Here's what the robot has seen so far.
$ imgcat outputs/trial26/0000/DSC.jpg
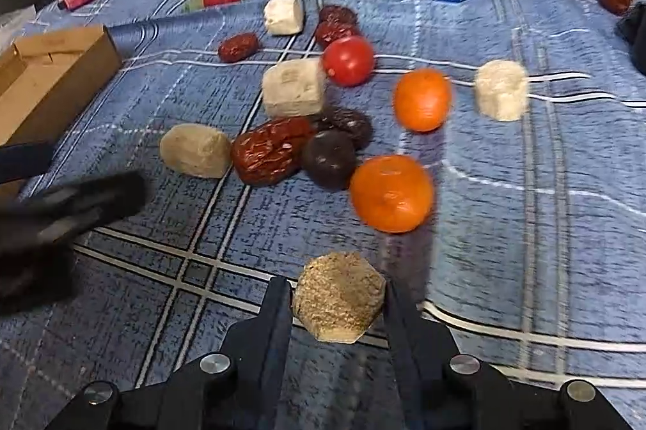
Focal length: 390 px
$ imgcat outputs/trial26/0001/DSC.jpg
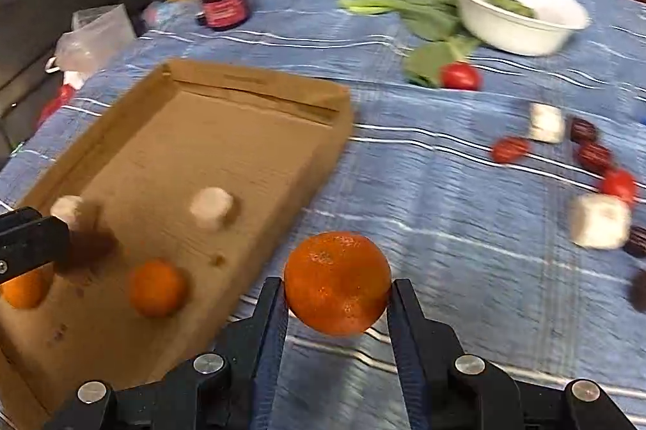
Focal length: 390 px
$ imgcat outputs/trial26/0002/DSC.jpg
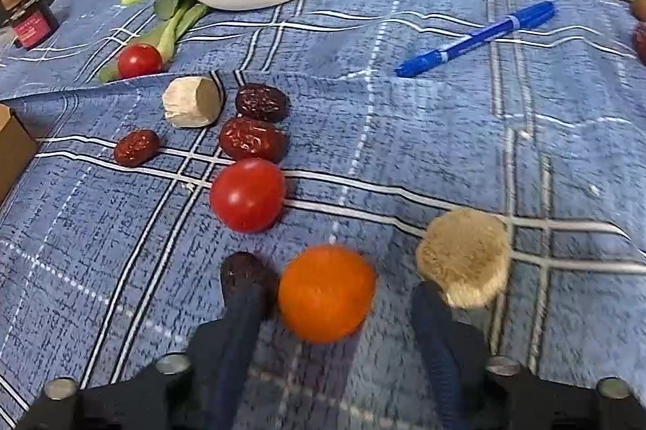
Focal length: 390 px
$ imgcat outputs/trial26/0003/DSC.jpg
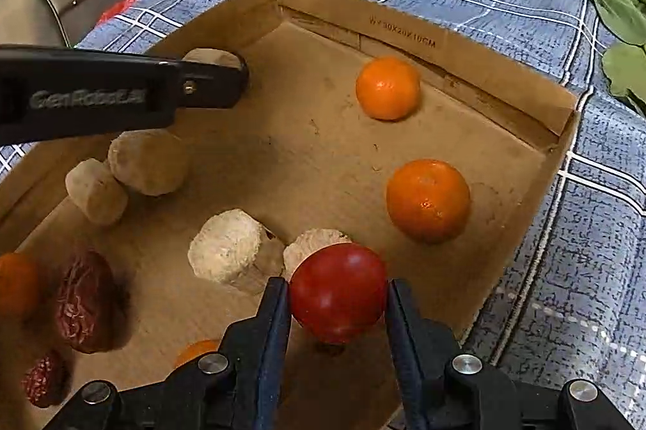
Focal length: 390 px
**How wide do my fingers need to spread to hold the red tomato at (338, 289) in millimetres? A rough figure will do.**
The real width of the red tomato at (338, 289) is roughly 31 mm.

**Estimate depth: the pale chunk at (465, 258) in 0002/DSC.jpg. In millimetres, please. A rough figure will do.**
The pale chunk at (465, 258) in 0002/DSC.jpg appears at a camera distance of 118 mm.

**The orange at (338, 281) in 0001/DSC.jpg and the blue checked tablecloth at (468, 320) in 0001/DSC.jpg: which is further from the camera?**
Out of the orange at (338, 281) in 0001/DSC.jpg and the blue checked tablecloth at (468, 320) in 0001/DSC.jpg, the one further from the camera is the blue checked tablecloth.

